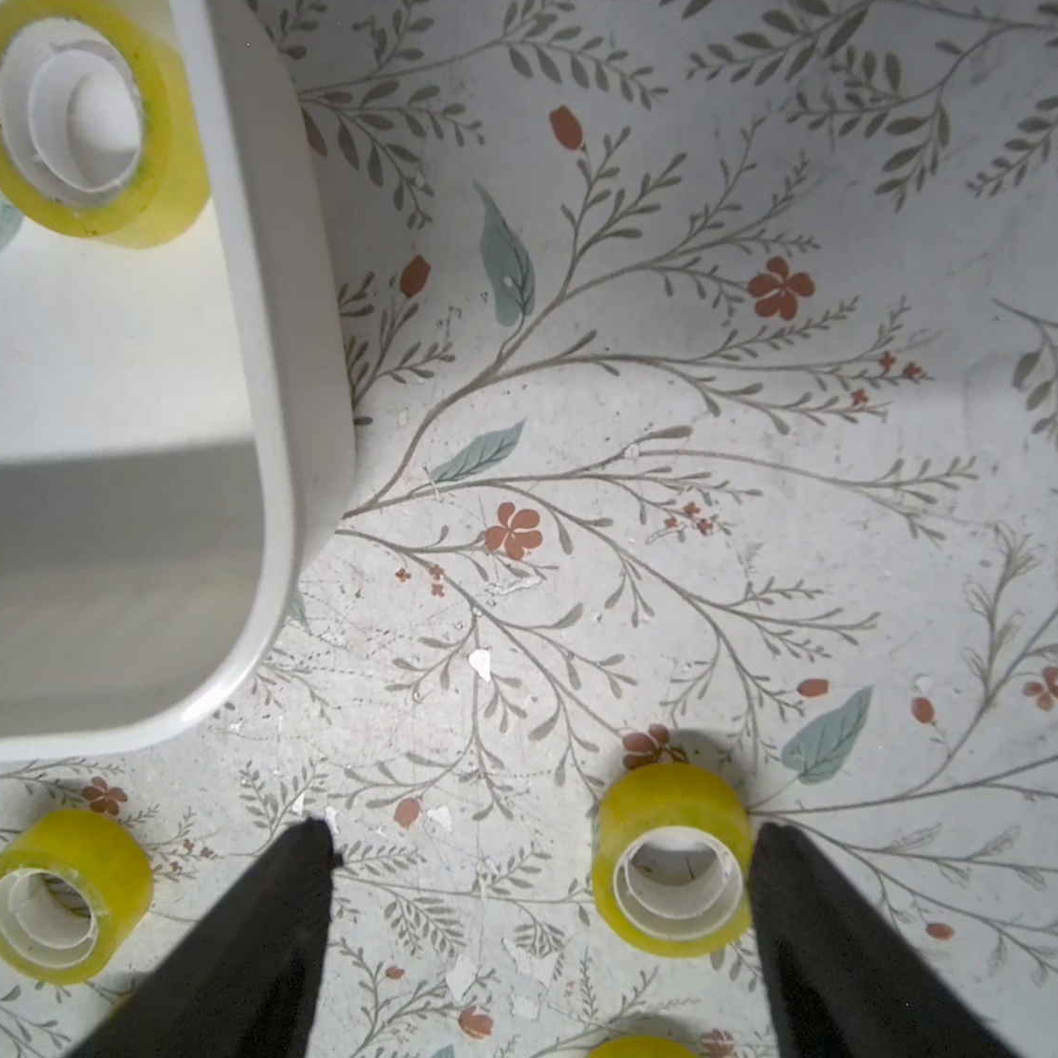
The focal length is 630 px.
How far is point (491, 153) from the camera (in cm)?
15.7
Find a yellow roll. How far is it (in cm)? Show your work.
Pixel: (52, 941)
Endpoints: (13, 840), (115, 949)
Size in the image = sqrt((115 - 13)^2 + (949 - 840)^2) = 149 px
Real size ≈ 4.6 cm
Depth = focal length * real size / size in the image = 630 * 4.6 / 149 = 19.4 cm
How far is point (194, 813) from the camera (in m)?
0.21
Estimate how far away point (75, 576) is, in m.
0.19
